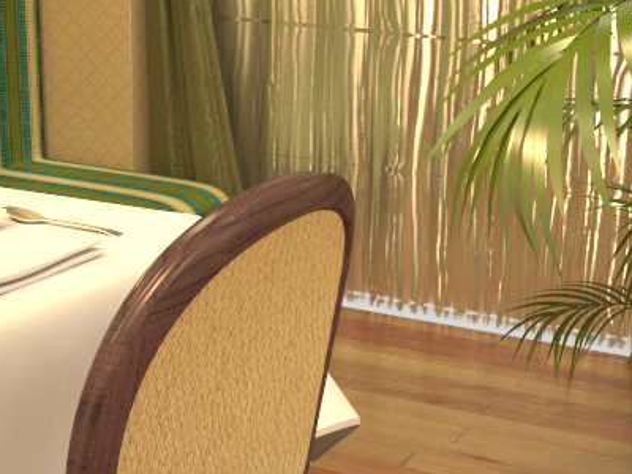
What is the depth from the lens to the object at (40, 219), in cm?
177.1
